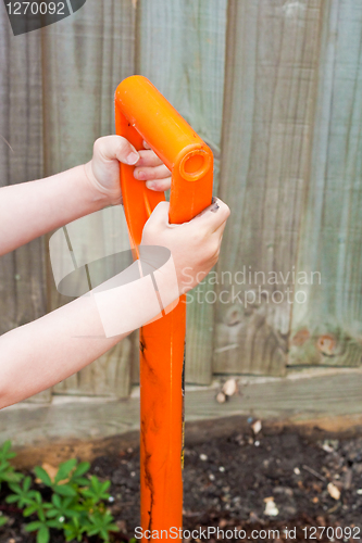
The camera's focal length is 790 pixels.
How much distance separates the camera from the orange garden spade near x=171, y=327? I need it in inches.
about 29.2in
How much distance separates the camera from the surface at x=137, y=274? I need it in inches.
about 27.2in
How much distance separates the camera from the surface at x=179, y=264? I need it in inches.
about 26.4in
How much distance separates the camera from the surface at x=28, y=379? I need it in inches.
about 27.2in
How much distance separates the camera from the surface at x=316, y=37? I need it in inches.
about 39.2in
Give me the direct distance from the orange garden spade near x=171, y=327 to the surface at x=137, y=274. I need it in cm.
about 7.7cm
